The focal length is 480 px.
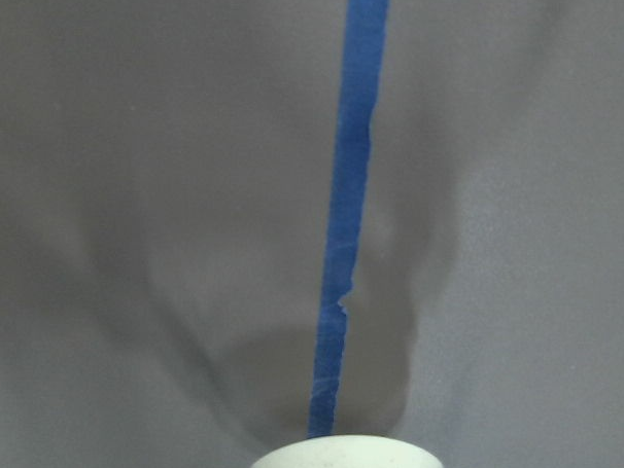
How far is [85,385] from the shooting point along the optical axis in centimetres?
17.5

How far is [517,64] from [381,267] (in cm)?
7.0

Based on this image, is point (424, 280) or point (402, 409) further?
point (402, 409)

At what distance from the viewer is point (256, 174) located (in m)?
0.137

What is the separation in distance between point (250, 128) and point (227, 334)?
0.073 m

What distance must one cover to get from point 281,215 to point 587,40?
9.4 centimetres

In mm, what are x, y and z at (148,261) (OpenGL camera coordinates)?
(-51, -9, -150)

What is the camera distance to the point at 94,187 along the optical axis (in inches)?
5.41

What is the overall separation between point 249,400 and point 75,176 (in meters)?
0.102

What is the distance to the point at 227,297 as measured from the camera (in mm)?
157

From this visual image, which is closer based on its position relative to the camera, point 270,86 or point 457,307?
point 270,86

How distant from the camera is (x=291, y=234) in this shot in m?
0.147

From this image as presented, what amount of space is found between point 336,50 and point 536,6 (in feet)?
0.167

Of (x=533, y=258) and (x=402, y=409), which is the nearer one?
(x=533, y=258)

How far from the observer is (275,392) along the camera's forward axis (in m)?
0.181

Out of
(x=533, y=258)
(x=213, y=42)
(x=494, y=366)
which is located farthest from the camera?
(x=494, y=366)

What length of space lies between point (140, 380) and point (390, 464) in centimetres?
9.3

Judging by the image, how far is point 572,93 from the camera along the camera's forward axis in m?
0.129

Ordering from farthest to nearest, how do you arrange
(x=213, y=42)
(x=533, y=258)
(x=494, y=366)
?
(x=494, y=366) → (x=533, y=258) → (x=213, y=42)

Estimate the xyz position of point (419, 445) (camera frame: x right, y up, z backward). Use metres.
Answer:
(0.045, -0.089, -0.199)

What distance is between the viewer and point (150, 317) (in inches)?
6.31

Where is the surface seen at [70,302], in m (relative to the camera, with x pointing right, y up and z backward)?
(-0.080, -0.023, -0.157)

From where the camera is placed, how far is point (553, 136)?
135mm
